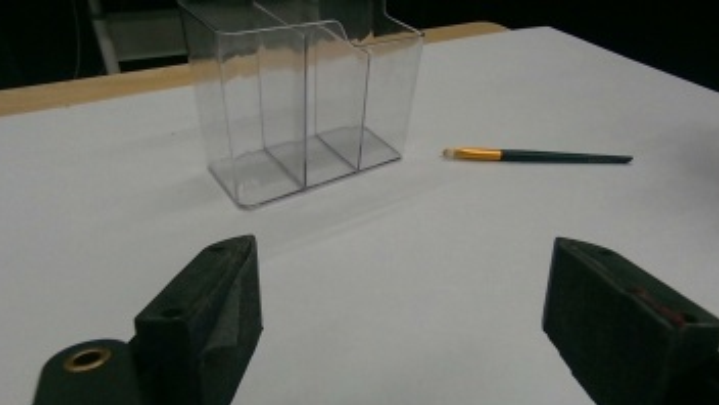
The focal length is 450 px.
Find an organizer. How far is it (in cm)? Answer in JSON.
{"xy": [303, 64], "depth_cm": 22.5}
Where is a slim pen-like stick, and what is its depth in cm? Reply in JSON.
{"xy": [462, 154], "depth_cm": 32.8}
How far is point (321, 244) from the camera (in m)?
0.249
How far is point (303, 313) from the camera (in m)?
0.211
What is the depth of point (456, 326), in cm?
21.4
